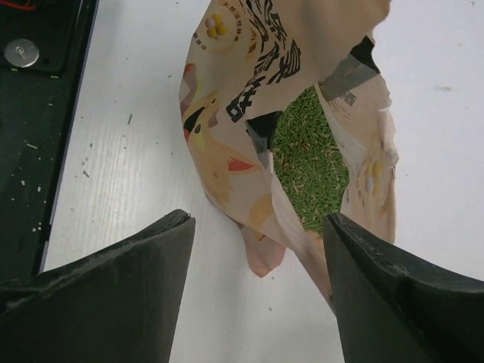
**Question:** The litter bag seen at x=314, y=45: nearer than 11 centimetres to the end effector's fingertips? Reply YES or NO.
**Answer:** YES

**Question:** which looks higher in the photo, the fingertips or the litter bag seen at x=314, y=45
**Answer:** the litter bag seen at x=314, y=45

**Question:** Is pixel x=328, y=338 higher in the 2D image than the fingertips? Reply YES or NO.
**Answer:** NO

